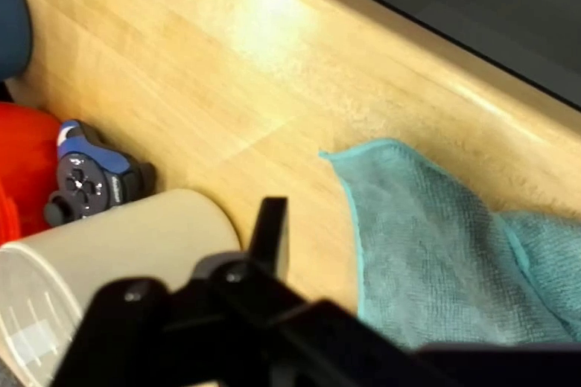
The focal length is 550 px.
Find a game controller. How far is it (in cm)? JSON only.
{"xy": [105, 181], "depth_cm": 36.1}
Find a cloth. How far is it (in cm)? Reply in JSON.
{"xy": [476, 275], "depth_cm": 24.8}
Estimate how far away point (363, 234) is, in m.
0.292
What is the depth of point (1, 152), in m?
0.376
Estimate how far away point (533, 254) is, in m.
0.243
